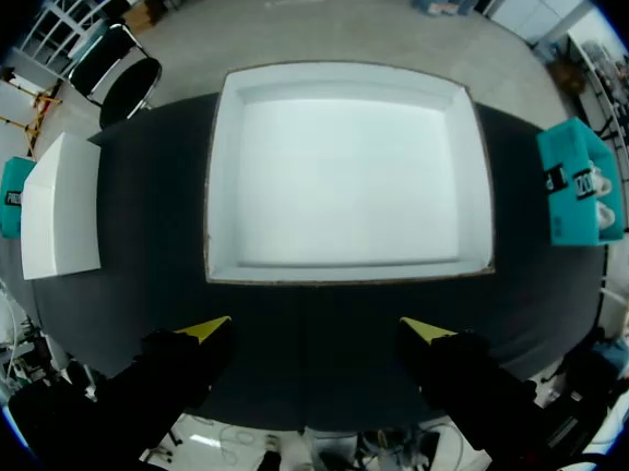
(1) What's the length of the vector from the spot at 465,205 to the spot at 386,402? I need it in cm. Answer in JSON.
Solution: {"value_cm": 39.0}
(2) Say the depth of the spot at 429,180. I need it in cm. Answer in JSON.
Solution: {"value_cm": 34.5}
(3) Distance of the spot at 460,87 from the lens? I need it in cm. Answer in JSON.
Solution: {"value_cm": 25.4}
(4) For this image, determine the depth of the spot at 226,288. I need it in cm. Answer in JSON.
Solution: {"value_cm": 35.0}
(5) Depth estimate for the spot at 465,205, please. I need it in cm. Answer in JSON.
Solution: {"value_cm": 31.6}
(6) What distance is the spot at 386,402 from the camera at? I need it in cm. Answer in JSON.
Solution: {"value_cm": 34.4}
